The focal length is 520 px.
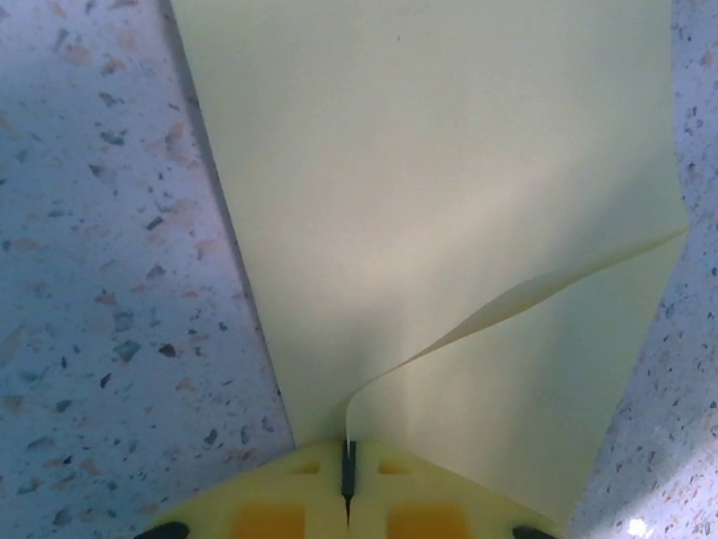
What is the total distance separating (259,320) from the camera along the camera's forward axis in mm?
81

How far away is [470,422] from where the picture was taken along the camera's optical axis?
0.105 meters

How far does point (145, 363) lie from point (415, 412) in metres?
0.050

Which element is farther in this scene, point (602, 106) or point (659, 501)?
point (659, 501)

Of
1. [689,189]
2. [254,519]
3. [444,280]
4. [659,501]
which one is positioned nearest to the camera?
[254,519]

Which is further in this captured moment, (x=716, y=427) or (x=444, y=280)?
(x=716, y=427)

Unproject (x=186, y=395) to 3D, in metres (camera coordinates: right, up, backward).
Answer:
(-0.027, -0.019, -0.078)

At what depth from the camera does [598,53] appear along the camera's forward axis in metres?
0.102

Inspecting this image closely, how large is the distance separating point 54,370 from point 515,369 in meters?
0.085

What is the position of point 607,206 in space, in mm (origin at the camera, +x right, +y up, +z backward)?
(53, 13, -112)

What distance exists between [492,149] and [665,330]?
7.3 centimetres

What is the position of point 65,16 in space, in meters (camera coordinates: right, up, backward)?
(-0.036, 0.031, -0.062)

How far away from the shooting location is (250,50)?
72mm

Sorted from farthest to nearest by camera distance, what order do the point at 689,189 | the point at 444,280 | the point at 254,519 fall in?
1. the point at 689,189
2. the point at 444,280
3. the point at 254,519

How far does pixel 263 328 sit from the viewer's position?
8.1cm

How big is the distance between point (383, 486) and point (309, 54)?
6.3 cm

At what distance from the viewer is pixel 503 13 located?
9.1 cm

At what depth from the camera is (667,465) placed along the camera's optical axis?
0.465ft

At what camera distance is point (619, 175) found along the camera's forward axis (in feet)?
0.366

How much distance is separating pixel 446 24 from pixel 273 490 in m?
0.078

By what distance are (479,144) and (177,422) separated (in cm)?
7.0

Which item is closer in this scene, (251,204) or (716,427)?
(251,204)

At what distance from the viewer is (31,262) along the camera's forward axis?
0.065 meters
